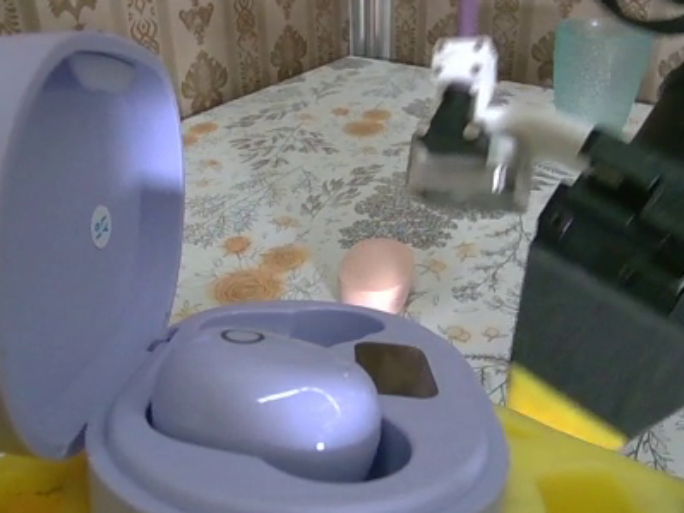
Operator: What depth would a depth sensor at the camera report for the lilac charging case at <304, 506>, in cm?
Robot: 4.9
Operator: What depth would a depth sensor at the camera report for the spot at <595, 103>, in cm?
Robot: 58.1
Operator: What depth would a depth sensor at the camera report for the spot at <270, 6>, in cm?
Robot: 75.4
